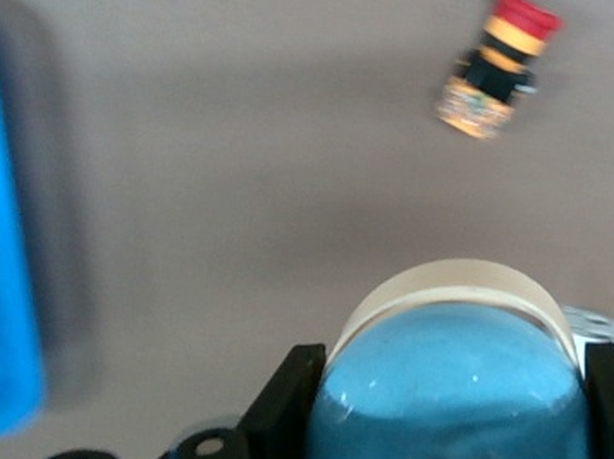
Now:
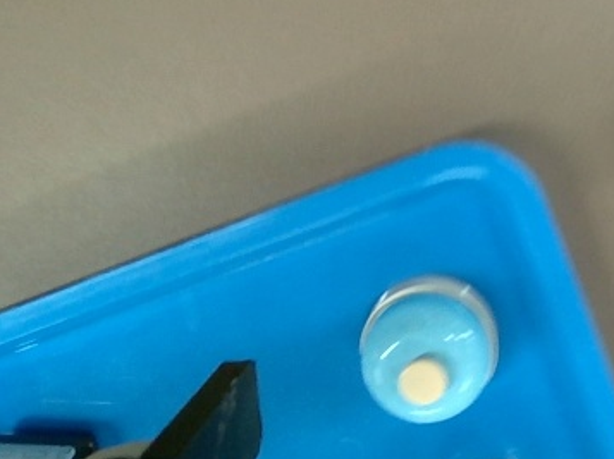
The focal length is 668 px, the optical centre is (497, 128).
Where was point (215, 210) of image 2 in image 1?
out of view
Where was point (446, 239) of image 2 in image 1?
out of view
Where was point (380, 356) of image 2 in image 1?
out of view
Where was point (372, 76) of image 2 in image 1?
out of view
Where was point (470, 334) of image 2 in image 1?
out of view
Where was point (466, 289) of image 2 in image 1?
out of view
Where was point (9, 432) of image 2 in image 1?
out of view
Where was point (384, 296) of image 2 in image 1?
out of view
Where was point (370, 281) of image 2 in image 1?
out of view
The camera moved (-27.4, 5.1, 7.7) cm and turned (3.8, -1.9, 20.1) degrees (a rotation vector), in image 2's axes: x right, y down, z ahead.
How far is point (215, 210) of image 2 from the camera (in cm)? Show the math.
Match in image 1: out of view, so can't triangulate
Depth ~ 31.6 cm
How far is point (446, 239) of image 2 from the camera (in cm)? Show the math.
Match in image 1: out of view, so can't triangulate
Depth ~ 31.5 cm
